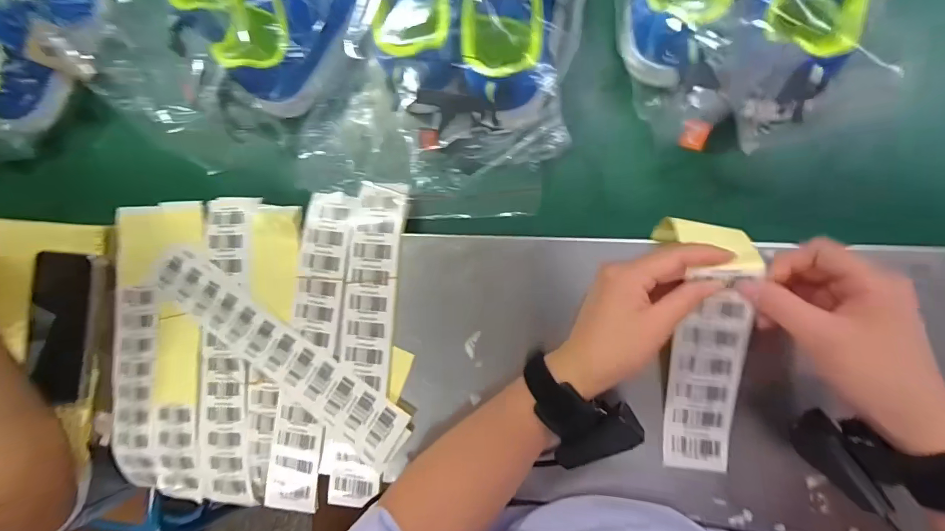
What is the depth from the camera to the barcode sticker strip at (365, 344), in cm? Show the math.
Opposite edges: (381, 183), (347, 507)
Real size parallel to the image plane: about 32.0 cm
Size in the image = sqrt((381 - 347)^2 + (507 - 183)^2) = 326 px
Focal length: about 400 px
Distance from the camera = focal length * real size / size in the image = 400 * 32.0 / 326 = 39.3 cm
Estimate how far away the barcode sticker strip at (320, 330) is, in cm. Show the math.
Opposite edges: (330, 193), (289, 510)
Real size parallel to the image plane: about 32.0 cm
Size in the image = sqrt((330 - 289)^2 + (510 - 193)^2) = 320 px
Distance from the camera = focal length * real size / size in the image = 400 * 32.0 / 320 = 40.0 cm
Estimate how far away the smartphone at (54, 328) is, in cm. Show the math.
Opposite edges: (64, 252), (51, 405)
Real size parallel to the image plane: about 18.2 cm
Size in the image = sqrt((64 - 51)^2 + (405 - 252)^2) = 154 px
Distance from the camera = focal length * real size / size in the image = 400 * 18.2 / 154 = 47.3 cm
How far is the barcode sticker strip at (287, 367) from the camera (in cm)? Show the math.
Opposite edges: (163, 260), (399, 449)
Real size parallel to the image plane: about 30.7 cm
Size in the image = sqrt((399 - 163)^2 + (449 - 260)^2) = 302 px
Distance from the camera = focal length * real size / size in the image = 400 * 30.7 / 302 = 40.7 cm
